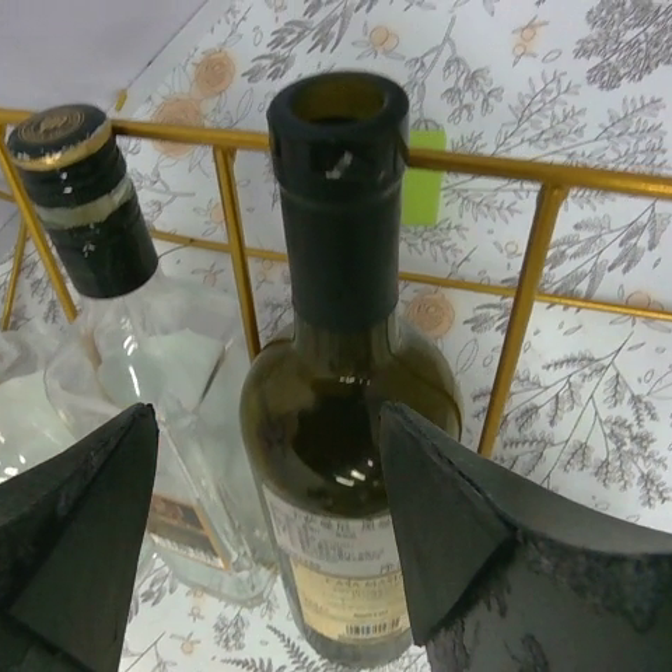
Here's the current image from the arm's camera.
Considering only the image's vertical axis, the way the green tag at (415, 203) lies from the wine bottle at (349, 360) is up.
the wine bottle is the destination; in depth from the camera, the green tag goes closer
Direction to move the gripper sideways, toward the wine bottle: right.
